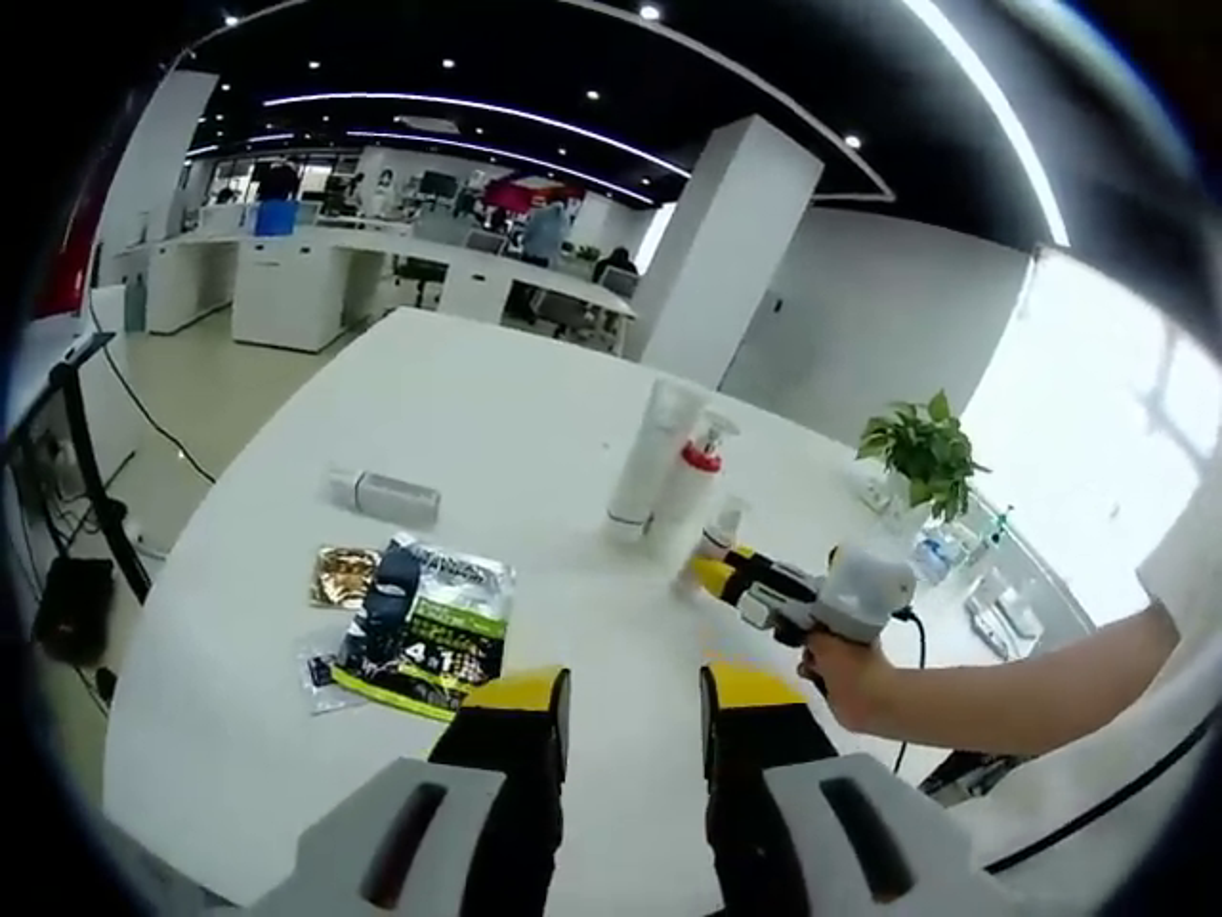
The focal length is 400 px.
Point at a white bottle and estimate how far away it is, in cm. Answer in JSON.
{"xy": [673, 409], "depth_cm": 36.7}
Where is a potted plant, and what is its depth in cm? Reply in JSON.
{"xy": [923, 444], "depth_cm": 82.3}
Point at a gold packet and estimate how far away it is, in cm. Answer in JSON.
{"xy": [340, 577], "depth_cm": 25.5}
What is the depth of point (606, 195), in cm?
473.9
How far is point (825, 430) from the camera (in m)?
2.718
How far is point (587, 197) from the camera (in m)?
4.706
